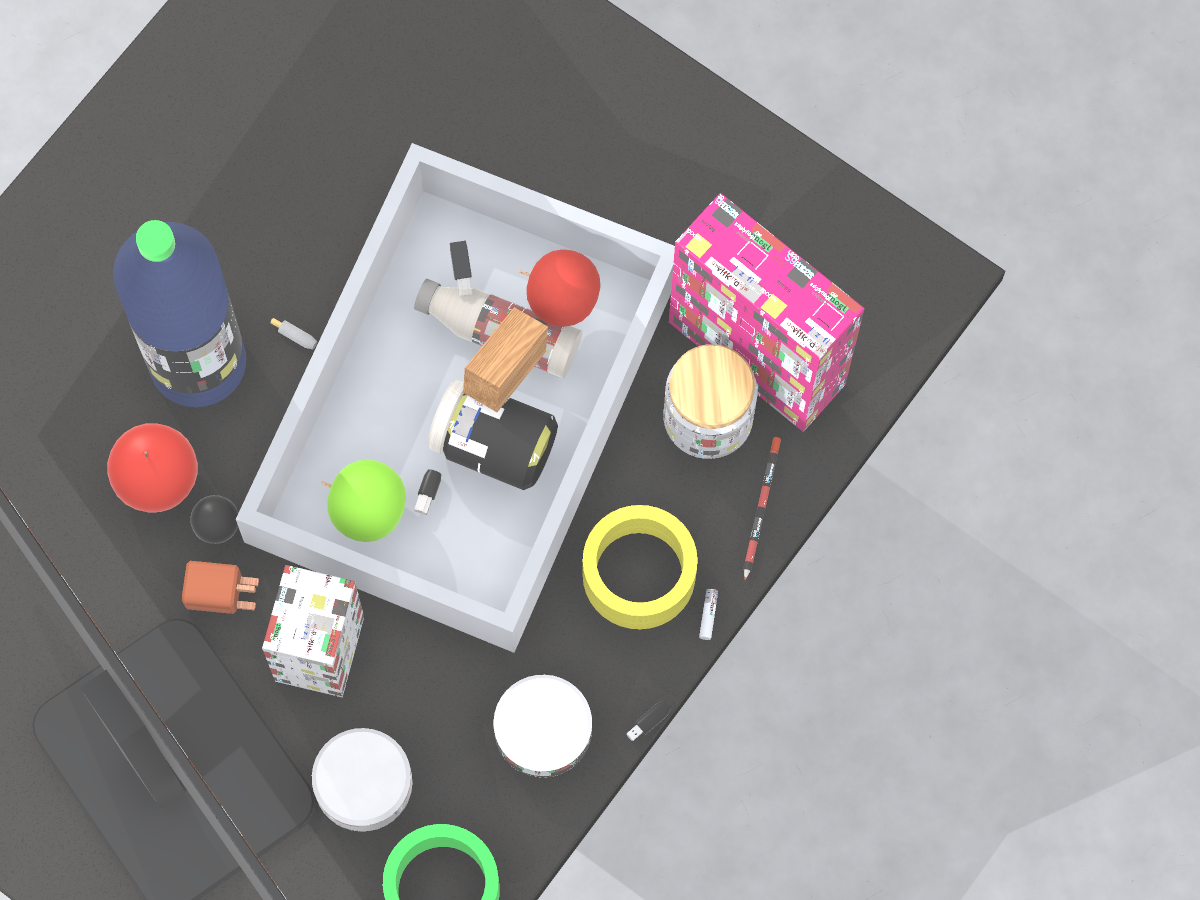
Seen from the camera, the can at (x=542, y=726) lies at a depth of 2.78 m.
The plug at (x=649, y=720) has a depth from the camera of 2.81 m.
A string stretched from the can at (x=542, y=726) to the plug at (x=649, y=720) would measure 0.10 m.
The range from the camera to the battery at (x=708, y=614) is 2.84 m.
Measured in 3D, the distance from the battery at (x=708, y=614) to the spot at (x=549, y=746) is 0.19 m.
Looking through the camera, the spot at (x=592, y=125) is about 2.98 m away.
